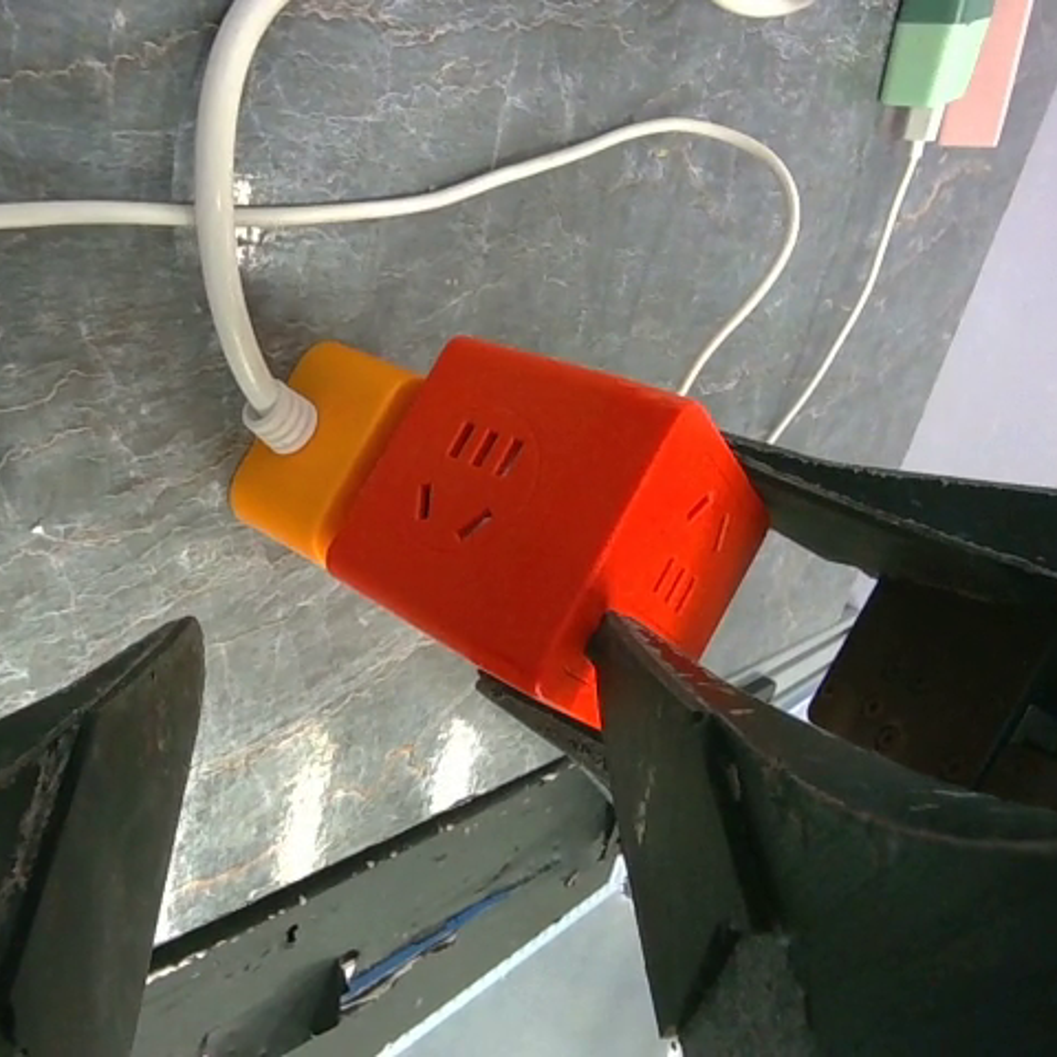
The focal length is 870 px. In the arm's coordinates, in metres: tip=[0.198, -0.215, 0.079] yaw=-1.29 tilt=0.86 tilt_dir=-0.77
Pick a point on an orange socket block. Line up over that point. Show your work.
Orange socket block: at (538, 496)
Where the gripper would land: (170, 508)
Gap right in the picture ≈ 0.031 m
Gap up in the picture ≈ 0.019 m
Picture right, in the arm's axes = (cos(yaw), sin(yaw)) = (cos(-1.29), sin(-1.29)) = (0.277, -0.961)
Picture up, in the arm's axes = (-sin(yaw), cos(yaw)) = (0.961, 0.277)
Move = gap right * picture right + gap up * picture up = 0.031 * (0.277, -0.961) + 0.019 * (0.961, 0.277) = (0.027, -0.025) m
Target = tip + move = (0.198, -0.215) + (0.027, -0.025) = (0.225, -0.240) m
Distance to move = sqrt(0.027^2 + (-0.025)^2) = 0.037 m
Lined up before the move (within 0.02 m)? 0.037 >= 0.02, so no
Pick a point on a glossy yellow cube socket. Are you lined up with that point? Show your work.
Glossy yellow cube socket: at (293, 496)
Where the gripper would land: (170, 508)
Gap right in the picture ≈ 0.018 m
Gap up in the picture ≈ 0.004 m
Picture right, in the arm's axes = (cos(yaw), sin(yaw)) = (cos(-1.29), sin(-1.29)) = (0.277, -0.961)
Picture up, in the arm's axes = (-sin(yaw), cos(yaw)) = (0.961, 0.277)
Move = gap right * picture right + gap up * picture up = 0.018 * (0.277, -0.961) + 0.004 * (0.961, 0.277) = (0.009, -0.016) m
Target = tip + move = (0.198, -0.215) + (0.009, -0.016) = (0.207, -0.231) m
Distance to move = sqrt(0.009^2 + (-0.016)^2) = 0.018 m
Lined up (within 0.02 m)? 0.018 < 0.02, so yes
